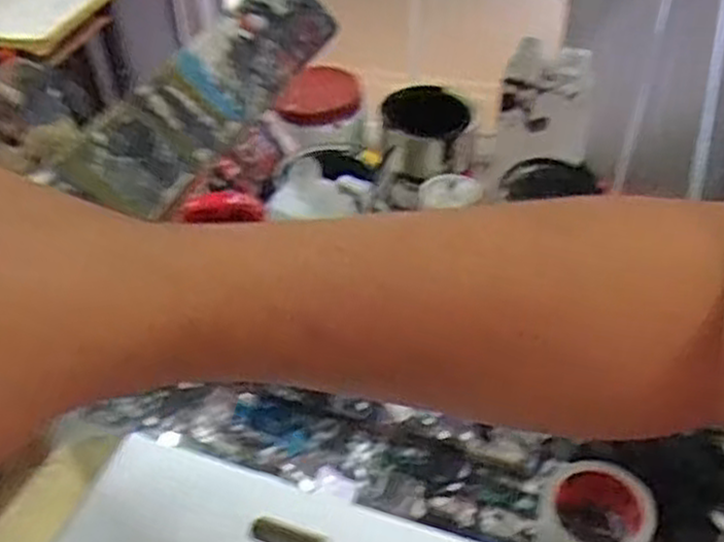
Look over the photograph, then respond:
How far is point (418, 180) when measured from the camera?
904 mm

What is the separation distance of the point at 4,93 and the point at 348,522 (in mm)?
496

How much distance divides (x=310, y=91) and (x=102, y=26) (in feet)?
4.980

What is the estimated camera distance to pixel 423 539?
664 mm

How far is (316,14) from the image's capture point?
378 mm

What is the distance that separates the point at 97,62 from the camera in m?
2.323

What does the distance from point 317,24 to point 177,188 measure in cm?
12.6

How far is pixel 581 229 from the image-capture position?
28.9 cm

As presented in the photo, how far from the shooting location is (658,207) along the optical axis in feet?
1.015

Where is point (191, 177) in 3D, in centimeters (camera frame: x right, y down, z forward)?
(-6.2, -3.3, 30.1)

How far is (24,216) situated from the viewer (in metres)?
0.219

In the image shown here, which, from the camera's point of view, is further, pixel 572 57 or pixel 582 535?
pixel 572 57

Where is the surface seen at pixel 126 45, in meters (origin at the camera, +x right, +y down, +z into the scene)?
(-0.625, -0.596, 2.265)

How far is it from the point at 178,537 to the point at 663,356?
1.673 ft

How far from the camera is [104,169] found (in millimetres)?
282

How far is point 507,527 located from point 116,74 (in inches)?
78.49

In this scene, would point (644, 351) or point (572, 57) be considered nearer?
point (644, 351)

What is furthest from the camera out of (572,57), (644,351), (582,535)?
(572,57)

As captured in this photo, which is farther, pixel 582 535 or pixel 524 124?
pixel 524 124

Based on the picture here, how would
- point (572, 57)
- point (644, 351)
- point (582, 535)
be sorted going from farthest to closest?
point (572, 57), point (582, 535), point (644, 351)

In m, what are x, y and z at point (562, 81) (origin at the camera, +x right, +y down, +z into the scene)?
(0.208, -0.194, 0.826)

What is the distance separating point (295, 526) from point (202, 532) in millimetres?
78

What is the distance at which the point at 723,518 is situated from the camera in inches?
26.45
